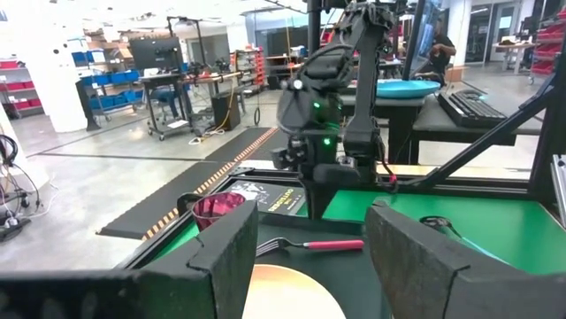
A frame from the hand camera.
Report the point-to-point distance between point (31, 39) and point (73, 104). Use metres. A rough figure will do.
Answer: 1.08
How far does point (526, 251) sit from point (357, 26), in metres? A rough figure will do.
Answer: 0.47
Depth comparison between point (31, 39) and point (526, 251): which is farther?
Answer: point (31, 39)
